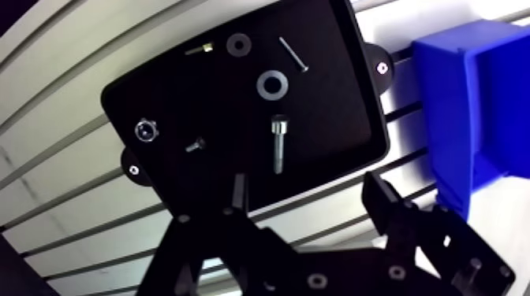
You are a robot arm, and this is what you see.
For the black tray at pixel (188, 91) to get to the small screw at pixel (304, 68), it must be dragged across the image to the right.
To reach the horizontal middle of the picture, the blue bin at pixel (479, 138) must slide left.
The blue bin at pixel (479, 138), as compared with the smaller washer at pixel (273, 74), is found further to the right in the image.
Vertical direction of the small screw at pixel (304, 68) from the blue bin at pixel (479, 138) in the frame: up
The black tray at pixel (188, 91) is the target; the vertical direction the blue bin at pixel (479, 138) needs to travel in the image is up.
